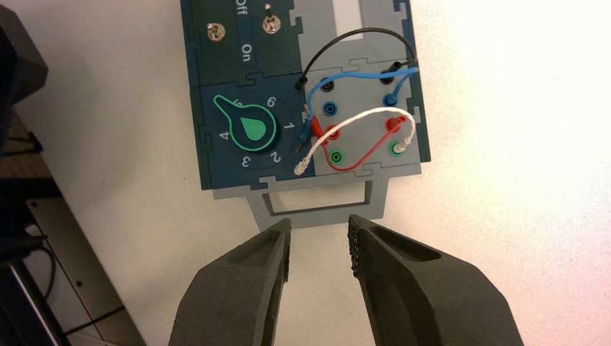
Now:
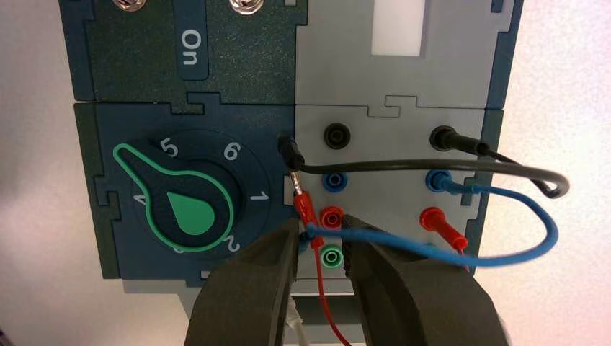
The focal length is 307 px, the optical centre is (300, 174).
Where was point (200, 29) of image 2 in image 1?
[250, 43]
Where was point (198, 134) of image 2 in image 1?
[253, 95]
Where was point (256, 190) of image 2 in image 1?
[286, 122]
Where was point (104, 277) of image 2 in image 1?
[202, 189]
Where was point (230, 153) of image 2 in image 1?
[270, 103]
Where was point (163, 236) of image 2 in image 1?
[238, 143]
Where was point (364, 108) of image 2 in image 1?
[339, 68]
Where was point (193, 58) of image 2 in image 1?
[248, 57]
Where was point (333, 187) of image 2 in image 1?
[330, 113]
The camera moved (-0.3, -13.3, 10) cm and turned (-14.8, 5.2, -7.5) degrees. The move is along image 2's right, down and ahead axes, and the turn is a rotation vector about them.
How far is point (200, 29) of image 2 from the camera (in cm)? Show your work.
Match in image 1: (250, 43)
Lens distortion: small
Without the rotation = (250, 43) rotated by (14.8, -5.2, 7.5) degrees = (237, -78)
Parallax in y = -78 - 29 = -107 px
Pixels from centre = -78 - 174 = -252 px
Depth = (focal length * move down - pixels from centre * move ahead) / parallax = (307 * (-13.3) - (-252) * 10) / (-107) = (-4083.1 - (-2520)) / (-107) = -1563.1 / (-107) = 14.6 cm
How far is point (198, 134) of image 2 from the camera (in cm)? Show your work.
Match in image 1: (253, 95)
Lens distortion: small
Without the rotation = (253, 95) rotated by (14.8, -5.2, 7.5) degrees = (235, -9)
Parallax in y = -9 - 134 = -143 px
Pixels from centre = -9 - 174 = -183 px
Depth = (focal length * move down - pixels from centre * move ahead) / parallax = (307 * (-13.3) - (-183) * 10) / (-143) = (-4083.1 - (-1830)) / (-143) = -2253.1 / (-143) = 15.8 cm
